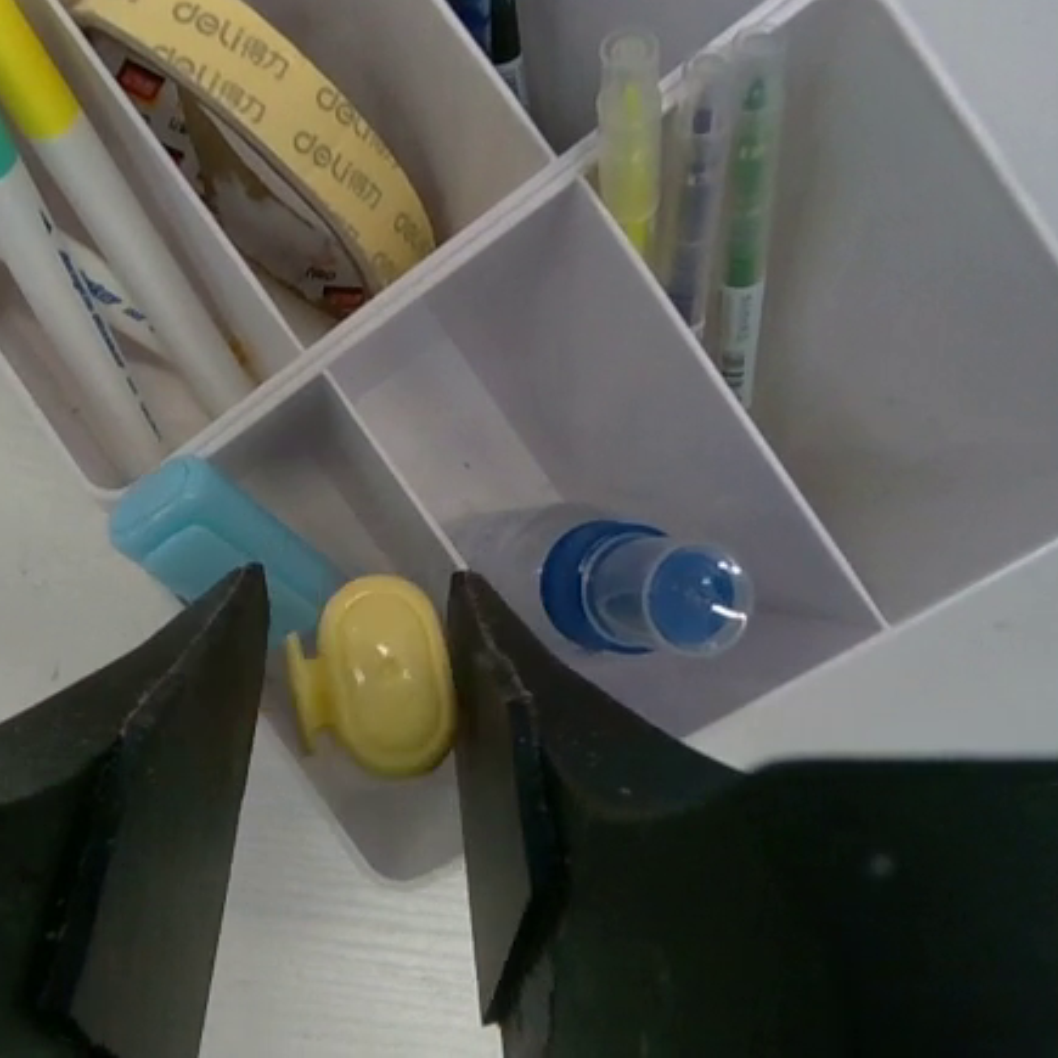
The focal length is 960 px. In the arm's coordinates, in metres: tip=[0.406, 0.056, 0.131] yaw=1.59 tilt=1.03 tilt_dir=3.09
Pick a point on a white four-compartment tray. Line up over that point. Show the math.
White four-compartment tray: at (954, 414)
Where the gripper would land: (354, 594)
Offset right in the image ≈ 0.107 m
Offset up in the image ≈ 0.033 m
Image right, in the arm's axes = (cos(yaw), sin(yaw)) = (cos(1.59), sin(1.59)) = (-0.019, 1.000)
Image up, in the arm's axes = (-sin(yaw), cos(yaw)) = (-1.000, -0.019)
Move = offset right × image right + offset up × image up = 0.107 × (-0.019, 1.000) + 0.033 × (-1.000, -0.019) = (-0.035, 0.106) m
New position = tip + move = (0.406, 0.056) + (-0.035, 0.106) = (0.371, 0.162) m
Distance to move = √((-0.035)² + 0.106²) = 0.112 m
Lined up before moving (within 0.02 m)? 0.112 ≥ 0.02, so no
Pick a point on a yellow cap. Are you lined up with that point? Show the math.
Yellow cap: at (375, 687)
Where the gripper would land: (354, 594)
Offset right in the image ≈ 0.001 m
Offset up in the image ≈ -0.012 m
Image right, in the arm's axes = (cos(yaw), sin(yaw)) = (cos(1.59), sin(1.59)) = (-0.019, 1.000)
Image up, in the arm's axes = (-sin(yaw), cos(yaw)) = (-1.000, -0.019)
Move = offset right × image right + offset up × image up = 0.001 × (-0.019, 1.000) + (-0.012) × (-1.000, -0.019) = (0.012, 0.001) m
New position = tip + move = (0.406, 0.056) + (0.012, 0.001) = (0.418, 0.057) m
Distance to move = √(0.012² + 0.001²) = 0.012 m
Lined up (within 0.02 m)? 0.012 < 0.02, so yes
